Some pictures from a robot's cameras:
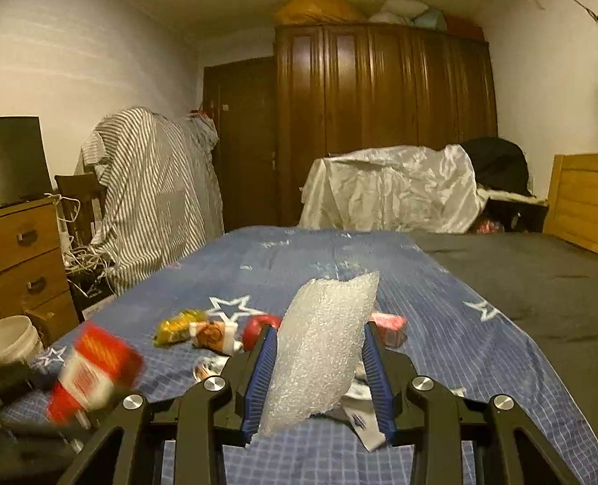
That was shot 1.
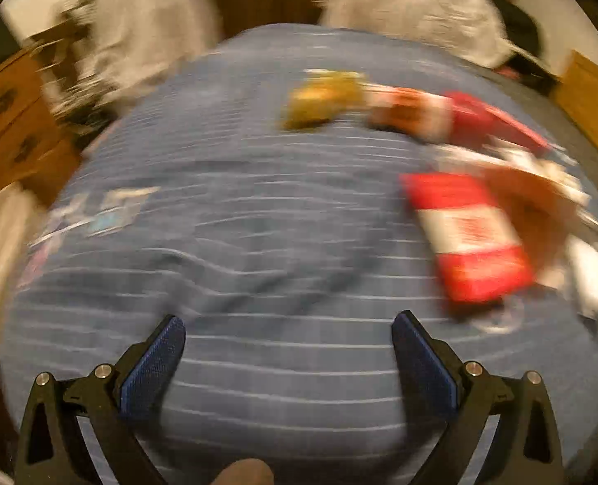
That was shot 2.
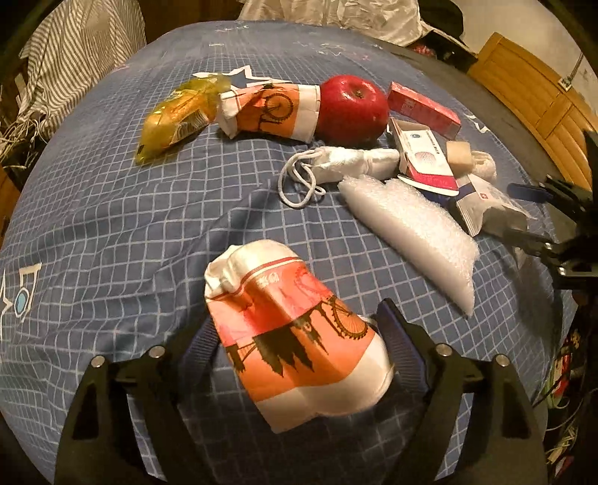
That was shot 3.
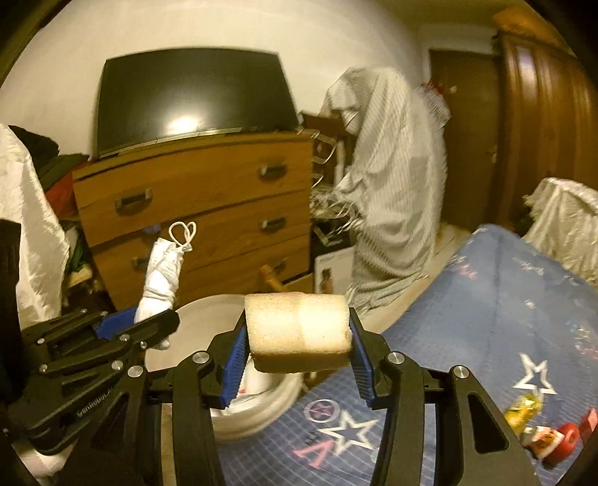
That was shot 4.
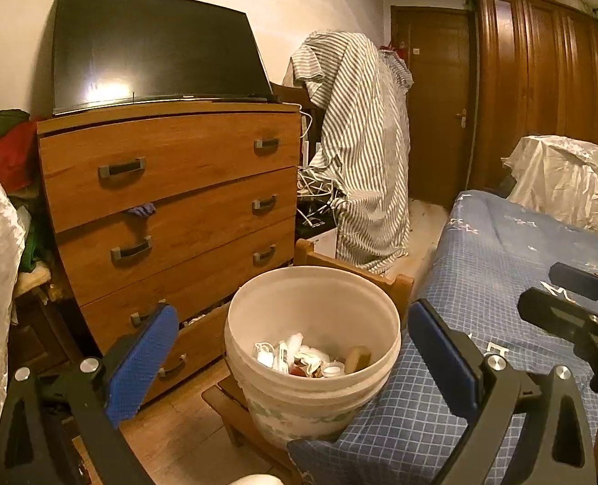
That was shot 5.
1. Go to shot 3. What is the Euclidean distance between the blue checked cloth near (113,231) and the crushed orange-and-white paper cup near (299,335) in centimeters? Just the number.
14.3
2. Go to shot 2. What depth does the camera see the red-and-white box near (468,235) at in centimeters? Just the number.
11.4
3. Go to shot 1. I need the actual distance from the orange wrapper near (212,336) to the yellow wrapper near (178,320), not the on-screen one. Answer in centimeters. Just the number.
8.4
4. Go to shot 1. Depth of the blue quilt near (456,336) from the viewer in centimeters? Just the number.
43.5
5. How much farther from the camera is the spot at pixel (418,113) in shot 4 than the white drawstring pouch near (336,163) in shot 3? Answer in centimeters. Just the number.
88.1
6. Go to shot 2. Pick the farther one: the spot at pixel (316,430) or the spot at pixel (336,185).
spot at pixel (336,185)
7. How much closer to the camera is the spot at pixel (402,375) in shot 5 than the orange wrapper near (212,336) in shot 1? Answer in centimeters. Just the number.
10.0
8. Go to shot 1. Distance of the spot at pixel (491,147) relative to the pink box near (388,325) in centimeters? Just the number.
183.4
